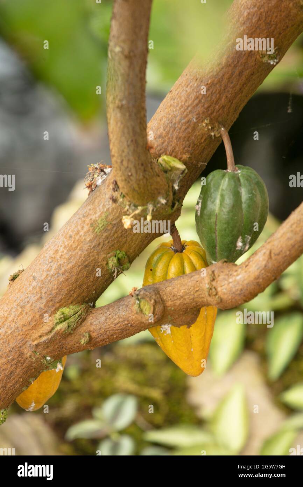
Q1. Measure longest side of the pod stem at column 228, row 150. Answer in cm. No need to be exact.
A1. That's around 4 cm.

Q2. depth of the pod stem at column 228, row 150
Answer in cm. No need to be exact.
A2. Roughly 69 cm.

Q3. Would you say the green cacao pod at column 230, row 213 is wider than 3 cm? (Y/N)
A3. Y.

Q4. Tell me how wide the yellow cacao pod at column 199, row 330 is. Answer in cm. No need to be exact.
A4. roughly 7 cm

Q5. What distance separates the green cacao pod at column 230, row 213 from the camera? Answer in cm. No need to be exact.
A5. Maybe 68 cm.

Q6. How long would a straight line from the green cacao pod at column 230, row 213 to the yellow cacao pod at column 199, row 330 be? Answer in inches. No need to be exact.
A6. About 5 in.

